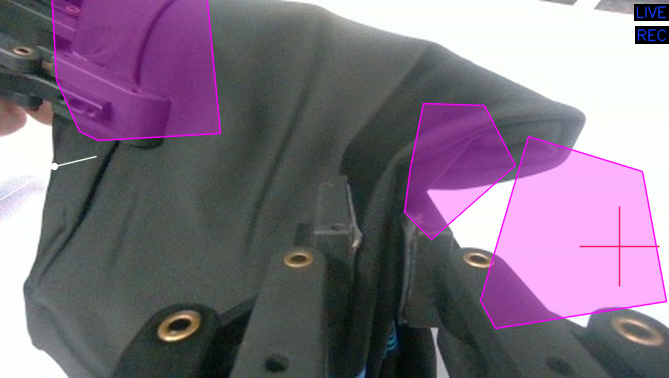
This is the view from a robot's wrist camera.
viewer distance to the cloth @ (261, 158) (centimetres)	12.1
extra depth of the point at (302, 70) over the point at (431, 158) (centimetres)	3.1
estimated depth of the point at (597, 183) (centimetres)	18.3
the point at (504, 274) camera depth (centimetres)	6.3
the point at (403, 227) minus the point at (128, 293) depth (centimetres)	-3.8
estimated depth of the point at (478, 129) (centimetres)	9.0
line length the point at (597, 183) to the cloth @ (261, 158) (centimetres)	17.9
